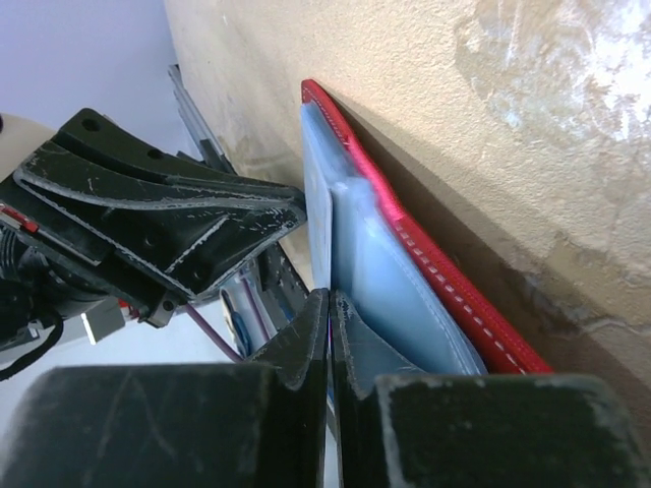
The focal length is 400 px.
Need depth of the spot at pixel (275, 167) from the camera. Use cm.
25.4 centimeters
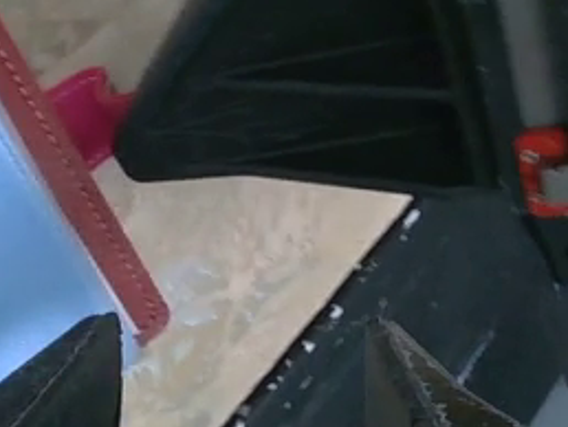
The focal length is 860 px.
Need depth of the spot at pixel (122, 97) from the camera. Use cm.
19.7 centimeters
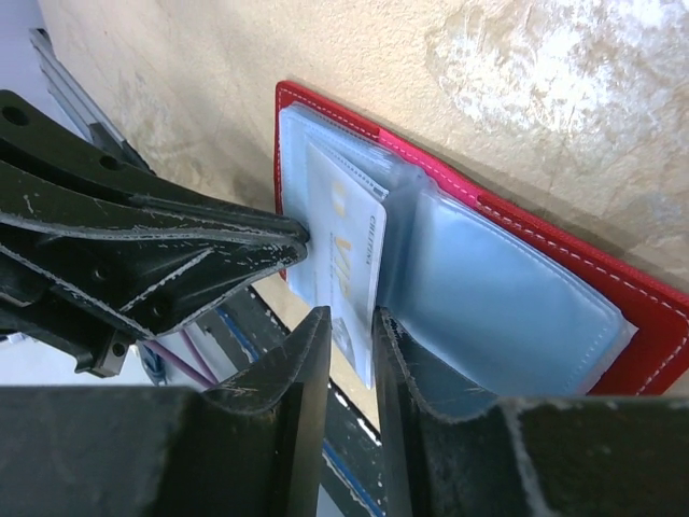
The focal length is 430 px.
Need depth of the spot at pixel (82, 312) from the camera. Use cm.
17.8 centimeters
